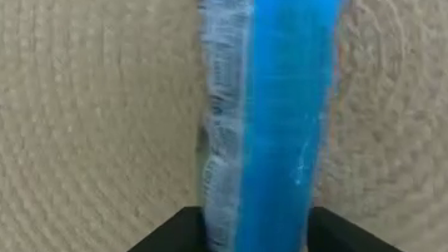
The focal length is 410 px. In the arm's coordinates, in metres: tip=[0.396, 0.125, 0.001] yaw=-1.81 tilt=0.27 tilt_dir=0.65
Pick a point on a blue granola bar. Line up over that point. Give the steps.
Blue granola bar: at (283, 138)
Spot straight below the gripper: (255, 221)
Offset right in the picture: about 0.007 m
Offset up in the picture: about 0.025 m
Picture right, in the arm's axes = (cos(yaw), sin(yaw)) = (cos(-1.81), sin(-1.81)) = (-0.237, -0.972)
Picture up, in the arm's axes = (-sin(yaw), cos(yaw)) = (0.972, -0.237)
Move = offset right * picture right + offset up * picture up = 0.007 * (-0.237, -0.972) + 0.025 * (0.972, -0.237) = (0.023, -0.013) m
Target = tip + move = (0.396, 0.125) + (0.023, -0.013) = (0.419, 0.112) m
Distance to move = sqrt(0.023^2 + (-0.013)^2) = 0.026 m
Lined up before moving (within 0.02 m)? 0.026 >= 0.02, so no
